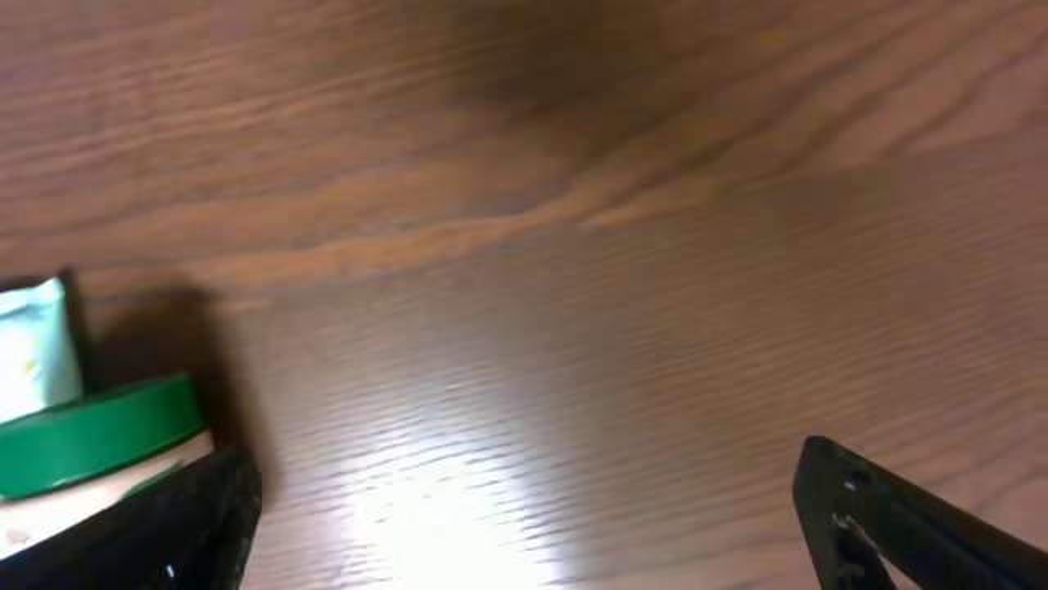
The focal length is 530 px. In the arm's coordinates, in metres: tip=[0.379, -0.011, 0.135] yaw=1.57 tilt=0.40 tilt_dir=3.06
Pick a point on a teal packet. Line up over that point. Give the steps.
Teal packet: pixel (41, 384)
Going straight down, the gripper lands at: (510, 359)
Offset right in the picture ≈ -0.193 m
Offset up in the picture ≈ -0.007 m
Picture right, in the arm's axes = (cos(yaw), sin(yaw)) = (cos(1.57), sin(1.57)) = (0.001, 1.000)
Picture up, in the arm's axes = (-sin(yaw), cos(yaw)) = (-1.000, 0.001)
Move = offset right · picture right + offset up · picture up = -0.193 · (0.001, 1.000) + (-0.007) · (-1.000, 0.001) = (0.007, -0.193) m
New position = tip + move = (0.379, -0.011) + (0.007, -0.193) = (0.386, -0.204) m
Length of the move = √(0.007² + (-0.193)²) = 0.193 m
Already lined up (within 0.02 m)? 0.193 ≥ 0.02, so no
